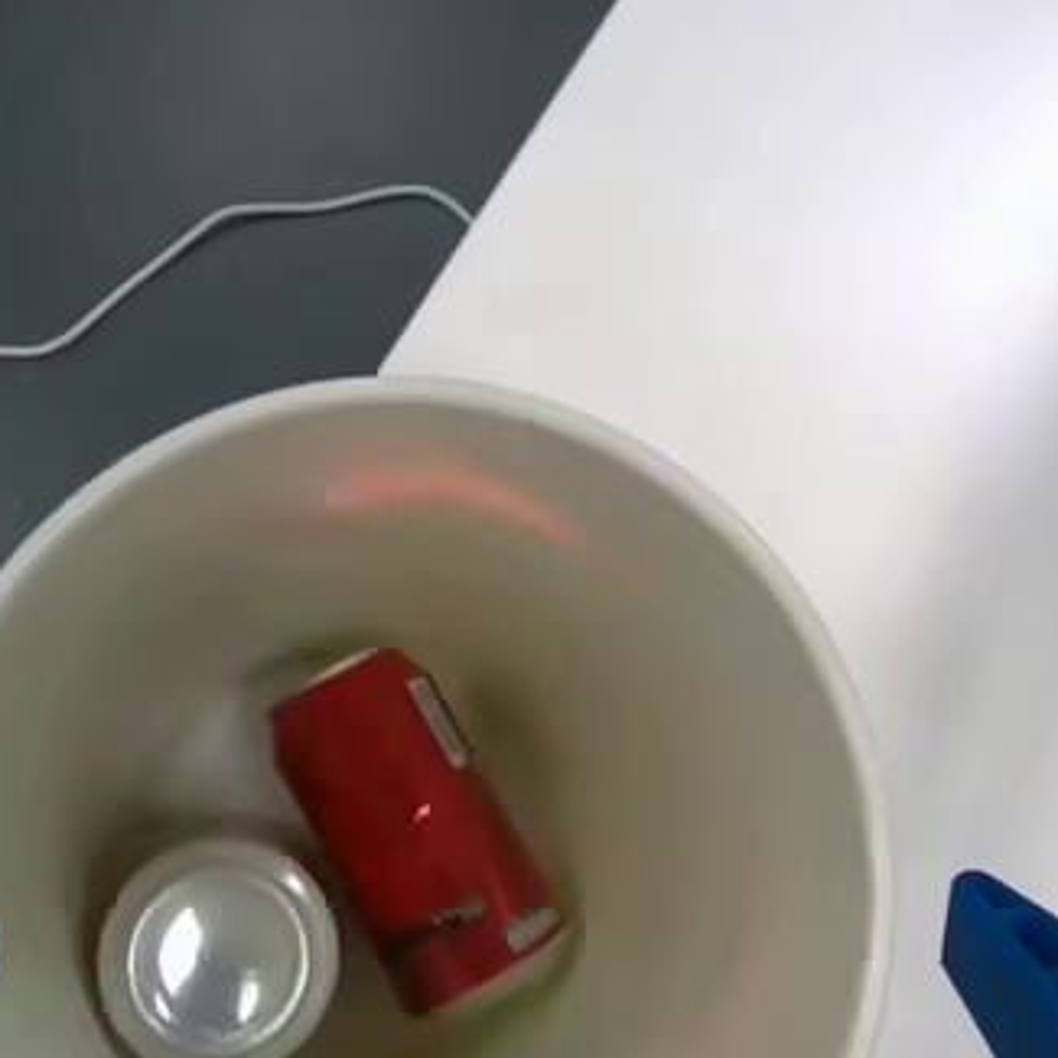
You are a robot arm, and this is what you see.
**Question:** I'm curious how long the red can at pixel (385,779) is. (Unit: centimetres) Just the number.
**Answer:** 11.8

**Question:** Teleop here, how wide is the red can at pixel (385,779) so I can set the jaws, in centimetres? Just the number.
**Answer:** 5.5

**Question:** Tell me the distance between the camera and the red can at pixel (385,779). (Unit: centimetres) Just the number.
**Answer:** 42.2

